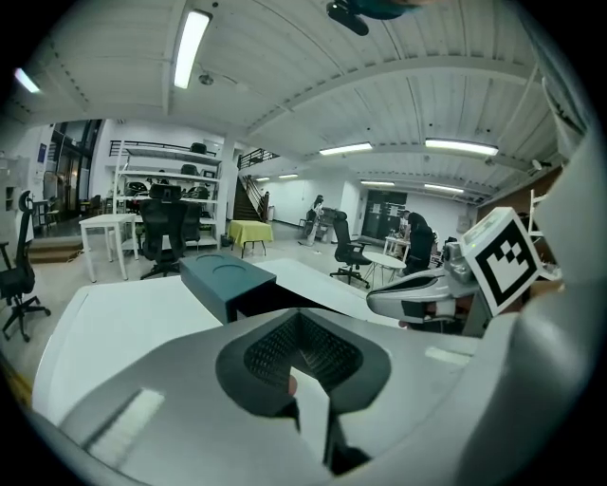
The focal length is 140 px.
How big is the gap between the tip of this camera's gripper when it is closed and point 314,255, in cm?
345.4

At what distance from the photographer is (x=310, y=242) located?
431.7 cm

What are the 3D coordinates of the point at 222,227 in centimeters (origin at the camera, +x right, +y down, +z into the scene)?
(-178.8, -31.1, 307.2)

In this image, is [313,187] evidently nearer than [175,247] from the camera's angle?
No

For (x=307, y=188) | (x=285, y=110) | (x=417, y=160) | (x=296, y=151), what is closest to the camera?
(x=285, y=110)

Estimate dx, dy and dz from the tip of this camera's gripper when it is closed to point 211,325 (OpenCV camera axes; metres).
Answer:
(-0.186, 0.118, 0.129)

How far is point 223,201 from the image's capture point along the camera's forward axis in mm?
2970

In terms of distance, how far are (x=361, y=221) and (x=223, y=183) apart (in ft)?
17.623

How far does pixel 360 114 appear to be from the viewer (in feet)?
6.120

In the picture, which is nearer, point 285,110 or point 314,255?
point 285,110

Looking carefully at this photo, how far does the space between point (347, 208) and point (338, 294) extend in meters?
5.185

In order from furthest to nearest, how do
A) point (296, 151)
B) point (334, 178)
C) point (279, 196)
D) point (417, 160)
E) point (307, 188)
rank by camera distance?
point (279, 196) > point (307, 188) > point (334, 178) > point (296, 151) > point (417, 160)

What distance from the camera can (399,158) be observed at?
3046mm

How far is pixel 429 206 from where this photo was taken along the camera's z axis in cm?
425.4

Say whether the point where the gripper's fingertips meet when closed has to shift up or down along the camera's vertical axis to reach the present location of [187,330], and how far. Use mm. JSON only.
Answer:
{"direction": "down", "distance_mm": 119}

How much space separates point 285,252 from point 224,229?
1542mm

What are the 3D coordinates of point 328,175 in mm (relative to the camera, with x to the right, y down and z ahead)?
(1075, -2446, 4993)

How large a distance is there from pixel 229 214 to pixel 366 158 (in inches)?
192.94

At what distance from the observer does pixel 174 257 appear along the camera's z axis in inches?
50.51

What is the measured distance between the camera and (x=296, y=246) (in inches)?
160.10

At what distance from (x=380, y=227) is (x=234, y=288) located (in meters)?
6.201

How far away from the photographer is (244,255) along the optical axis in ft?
9.060

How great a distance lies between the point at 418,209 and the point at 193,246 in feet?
23.497

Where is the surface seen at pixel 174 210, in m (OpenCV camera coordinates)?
(-1.270, -0.309, 1.157)

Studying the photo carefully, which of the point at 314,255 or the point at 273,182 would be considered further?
the point at 273,182

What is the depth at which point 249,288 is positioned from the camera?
0.919 ft

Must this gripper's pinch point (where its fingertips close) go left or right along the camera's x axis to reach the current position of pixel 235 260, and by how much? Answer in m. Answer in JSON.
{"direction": "left", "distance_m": 0.196}
